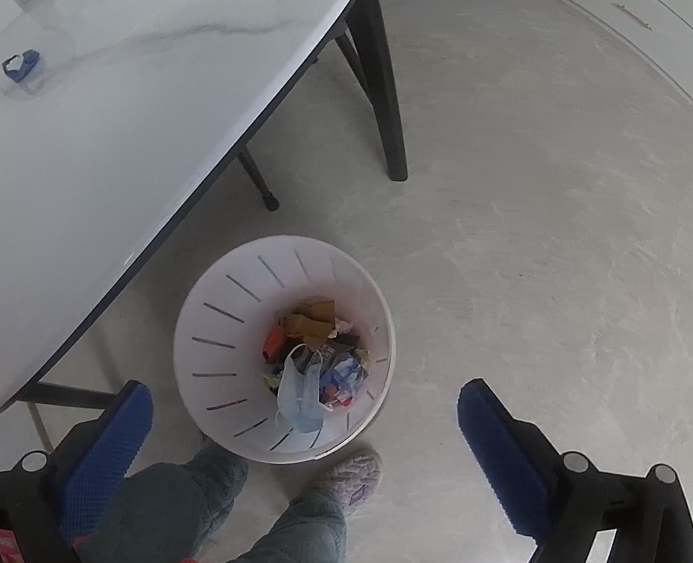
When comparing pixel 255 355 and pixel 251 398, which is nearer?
pixel 251 398

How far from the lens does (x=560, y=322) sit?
849 mm

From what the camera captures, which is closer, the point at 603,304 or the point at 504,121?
the point at 603,304

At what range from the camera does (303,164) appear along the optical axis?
3.487 feet

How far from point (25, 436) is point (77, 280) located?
136.1 centimetres

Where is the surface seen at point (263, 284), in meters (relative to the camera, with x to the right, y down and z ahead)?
(-0.115, 0.005, 0.504)

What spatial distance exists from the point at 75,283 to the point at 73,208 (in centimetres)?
5.8

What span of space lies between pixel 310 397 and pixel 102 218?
389 millimetres

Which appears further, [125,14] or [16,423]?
[16,423]

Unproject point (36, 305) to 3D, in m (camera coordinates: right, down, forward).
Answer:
(-0.205, 0.017, 0.185)

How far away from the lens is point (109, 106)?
22.5cm

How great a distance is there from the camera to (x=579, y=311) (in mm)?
848

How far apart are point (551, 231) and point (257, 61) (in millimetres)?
941

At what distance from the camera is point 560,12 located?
114.3 cm

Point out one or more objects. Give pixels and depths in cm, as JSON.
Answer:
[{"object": "blue scrap", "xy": [22, 62], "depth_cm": 27.8}, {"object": "desk", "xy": [136, 122], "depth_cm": 21.2}, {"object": "white bin", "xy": [208, 365], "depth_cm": 44.9}, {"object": "face mask", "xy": [298, 395], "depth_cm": 51.0}]

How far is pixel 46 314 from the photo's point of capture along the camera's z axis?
18.2cm

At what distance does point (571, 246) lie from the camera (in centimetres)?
89.5

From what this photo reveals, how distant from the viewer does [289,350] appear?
0.594m
